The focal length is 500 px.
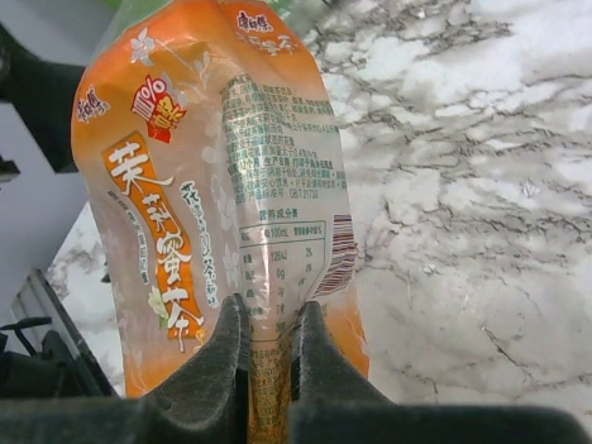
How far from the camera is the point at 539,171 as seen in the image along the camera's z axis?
0.865ft

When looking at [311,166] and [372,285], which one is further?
[372,285]

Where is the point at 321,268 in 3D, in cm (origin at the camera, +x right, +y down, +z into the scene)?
(0.7, 1.3, 13.9)

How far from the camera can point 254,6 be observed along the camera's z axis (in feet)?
0.488

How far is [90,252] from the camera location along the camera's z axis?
63.4 centimetres

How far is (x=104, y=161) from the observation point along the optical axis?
0.571 ft

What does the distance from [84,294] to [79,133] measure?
467 mm

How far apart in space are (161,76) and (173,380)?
0.091m

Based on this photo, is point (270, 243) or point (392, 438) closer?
point (392, 438)

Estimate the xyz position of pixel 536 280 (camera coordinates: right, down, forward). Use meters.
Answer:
(0.118, 0.028, 0.238)

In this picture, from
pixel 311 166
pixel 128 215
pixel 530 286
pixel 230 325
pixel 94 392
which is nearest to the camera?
pixel 230 325

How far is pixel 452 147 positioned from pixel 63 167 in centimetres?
23.1

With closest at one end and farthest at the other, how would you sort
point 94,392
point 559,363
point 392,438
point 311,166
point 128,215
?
point 392,438 < point 311,166 < point 128,215 < point 559,363 < point 94,392

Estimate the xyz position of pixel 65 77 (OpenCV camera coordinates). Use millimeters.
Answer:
(-125, -78, 273)

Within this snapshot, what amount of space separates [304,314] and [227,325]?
0.84 inches

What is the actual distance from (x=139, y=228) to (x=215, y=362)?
0.302 ft

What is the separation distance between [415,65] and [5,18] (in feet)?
1.855

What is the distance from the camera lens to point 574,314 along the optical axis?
220 millimetres

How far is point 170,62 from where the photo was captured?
14.1 cm

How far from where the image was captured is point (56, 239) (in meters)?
0.761

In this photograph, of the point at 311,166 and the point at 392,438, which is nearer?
the point at 392,438

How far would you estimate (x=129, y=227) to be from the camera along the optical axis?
179mm

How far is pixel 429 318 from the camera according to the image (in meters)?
0.269
